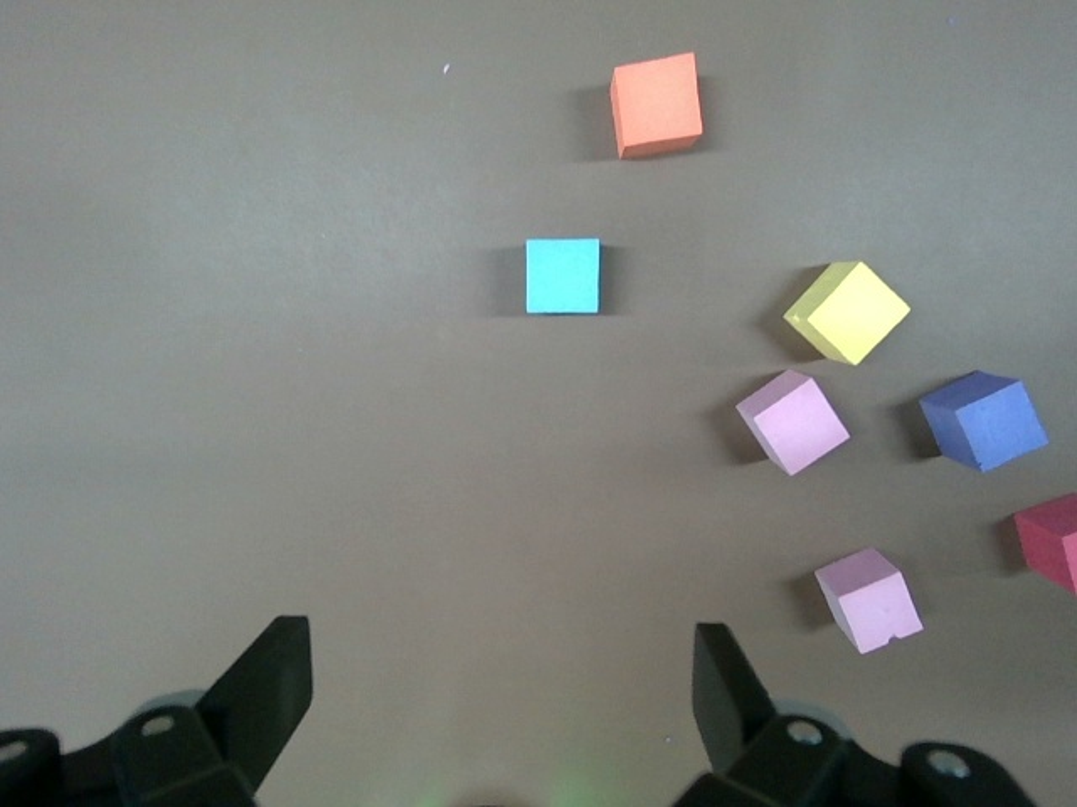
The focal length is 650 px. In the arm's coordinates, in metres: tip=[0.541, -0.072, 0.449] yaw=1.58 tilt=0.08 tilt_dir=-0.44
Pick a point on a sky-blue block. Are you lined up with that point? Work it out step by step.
Sky-blue block: pixel (561, 274)
Where the gripper would land: (549, 401)
Gap right in the image ≈ 0.013 m
Gap up in the image ≈ 0.112 m
Image right, in the arm's axes = (cos(yaw), sin(yaw)) = (cos(1.58), sin(1.58)) = (-0.009, 1.000)
Image up, in the arm's axes = (-sin(yaw), cos(yaw)) = (-1.000, -0.009)
Move = gap right * image right + gap up * image up = 0.013 * (-0.009, 1.000) + 0.112 * (-1.000, -0.009) = (-0.112, 0.012) m
Target = tip + move = (0.541, -0.072) + (-0.112, 0.012) = (0.429, -0.060) m
Distance to move = sqrt((-0.112)^2 + 0.012^2) = 0.113 m
Lined up (within 0.02 m)? 0.113 >= 0.02, so no
